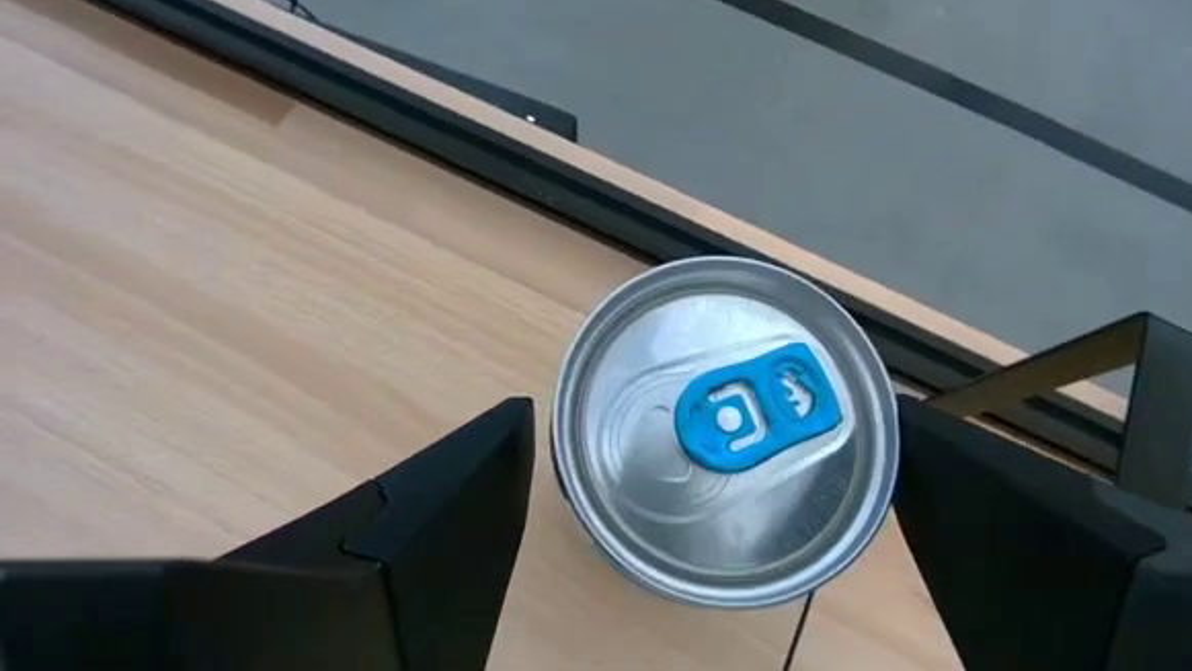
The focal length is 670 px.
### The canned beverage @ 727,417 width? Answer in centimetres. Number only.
5.1

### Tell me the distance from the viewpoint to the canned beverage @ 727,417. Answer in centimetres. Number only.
10.0

